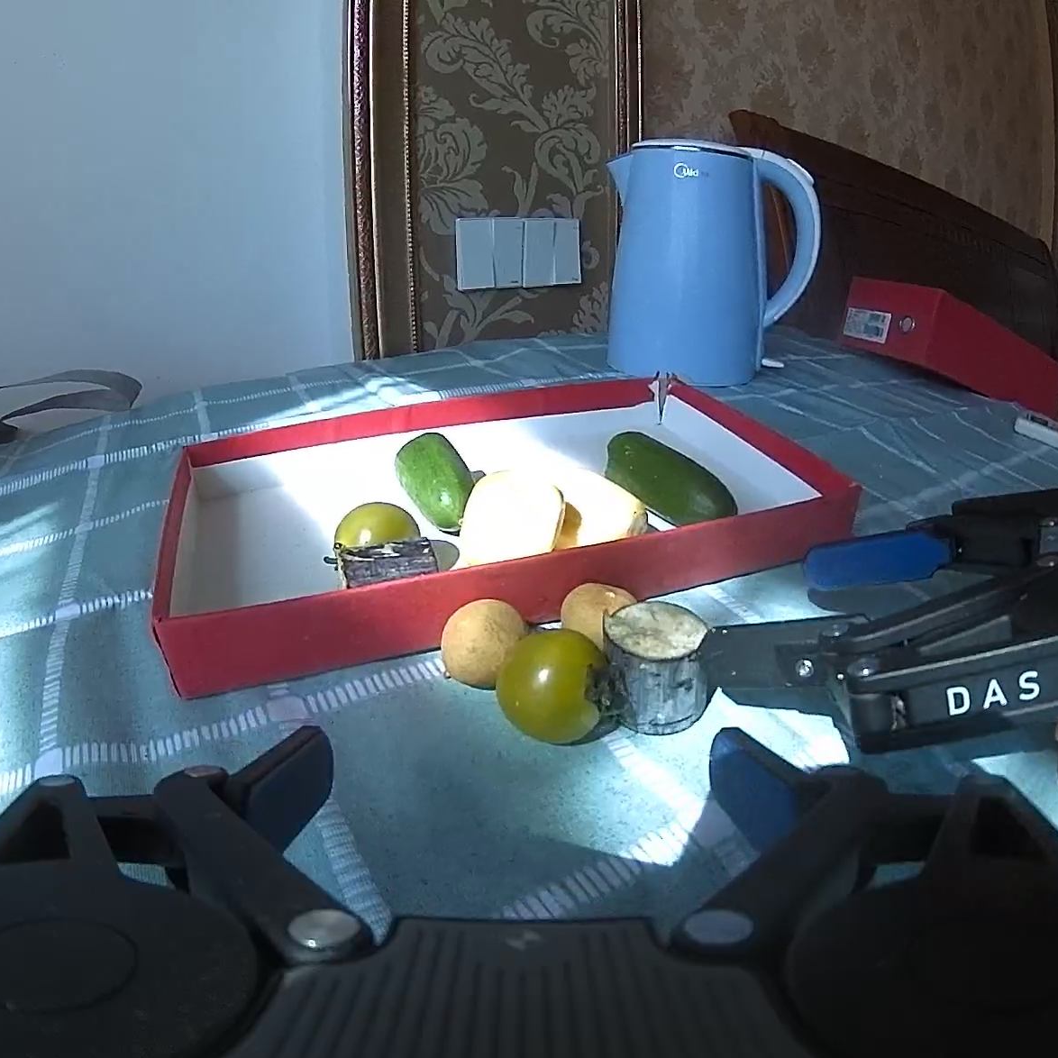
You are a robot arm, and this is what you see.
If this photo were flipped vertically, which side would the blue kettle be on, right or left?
right
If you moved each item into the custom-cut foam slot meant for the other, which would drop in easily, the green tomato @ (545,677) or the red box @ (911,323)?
the green tomato
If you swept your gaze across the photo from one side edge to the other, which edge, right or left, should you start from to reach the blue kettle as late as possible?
left
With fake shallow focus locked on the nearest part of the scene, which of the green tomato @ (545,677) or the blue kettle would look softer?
the blue kettle
